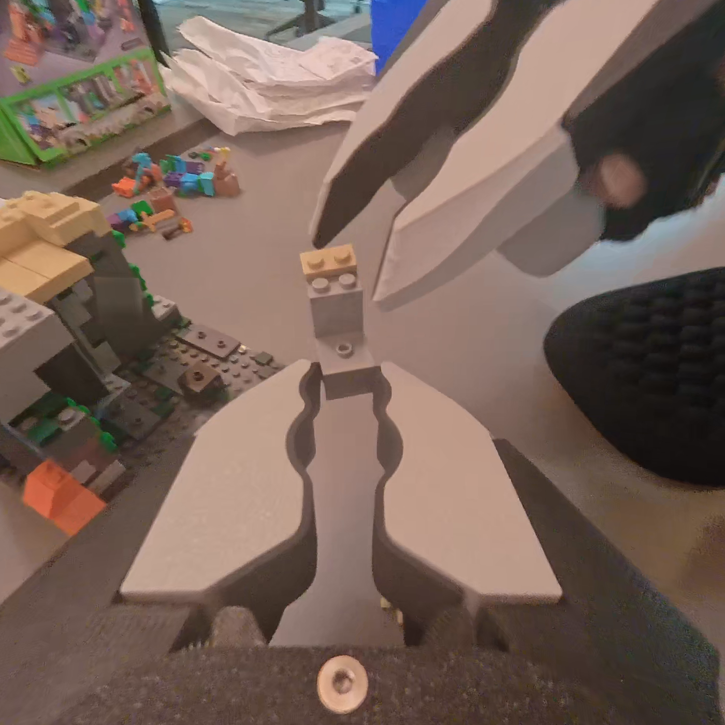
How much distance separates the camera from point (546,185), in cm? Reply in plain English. Point (546,185) sits 10.0 centimeters from the camera.
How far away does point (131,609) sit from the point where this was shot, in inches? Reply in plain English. The depth of point (131,609) is 2.2 inches.
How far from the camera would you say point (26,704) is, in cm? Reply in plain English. The estimated depth of point (26,704) from the camera is 4.5 centimeters.
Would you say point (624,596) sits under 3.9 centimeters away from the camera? nope
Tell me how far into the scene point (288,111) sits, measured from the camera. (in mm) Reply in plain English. The z-distance from the camera to point (288,111) is 481 millimeters.
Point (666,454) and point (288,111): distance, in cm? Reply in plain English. A straight line from point (666,454) to point (288,111) would be 48.1 centimeters long.
